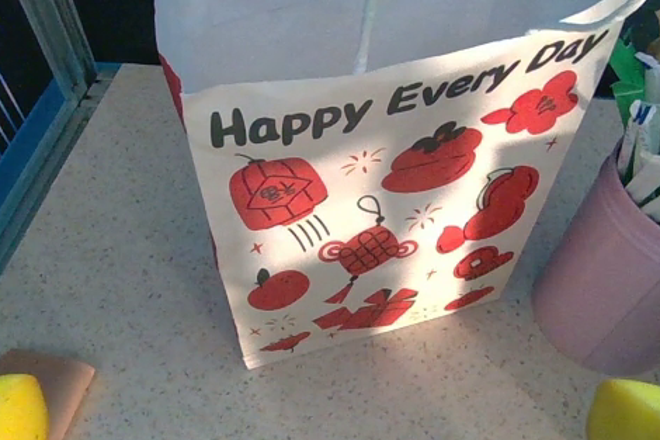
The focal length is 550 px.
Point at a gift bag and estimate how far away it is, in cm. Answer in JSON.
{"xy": [384, 73], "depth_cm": 21.3}
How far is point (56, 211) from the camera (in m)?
0.507
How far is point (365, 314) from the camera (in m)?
0.381
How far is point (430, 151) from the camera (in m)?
0.277
